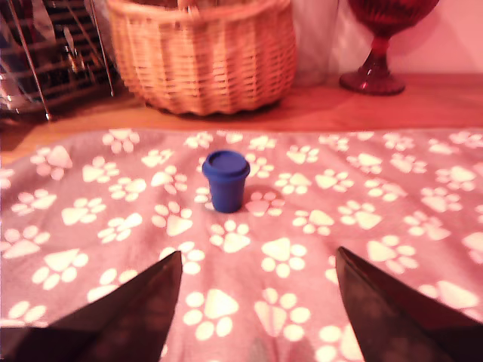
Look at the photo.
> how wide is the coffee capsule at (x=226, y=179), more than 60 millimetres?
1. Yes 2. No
2. No
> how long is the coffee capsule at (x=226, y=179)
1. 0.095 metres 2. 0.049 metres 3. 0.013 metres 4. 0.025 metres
2. 0.049 metres
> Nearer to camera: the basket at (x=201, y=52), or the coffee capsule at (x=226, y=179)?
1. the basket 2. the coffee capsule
2. the coffee capsule
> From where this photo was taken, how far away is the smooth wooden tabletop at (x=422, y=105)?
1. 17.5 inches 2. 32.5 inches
1. 17.5 inches
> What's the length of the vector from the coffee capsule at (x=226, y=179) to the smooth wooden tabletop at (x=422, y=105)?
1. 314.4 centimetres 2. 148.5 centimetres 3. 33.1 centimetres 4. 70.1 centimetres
3. 33.1 centimetres
